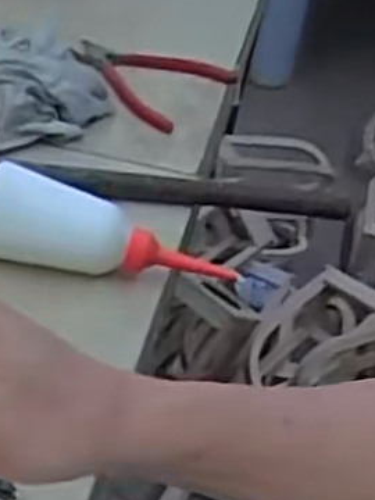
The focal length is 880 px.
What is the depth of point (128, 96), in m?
0.79
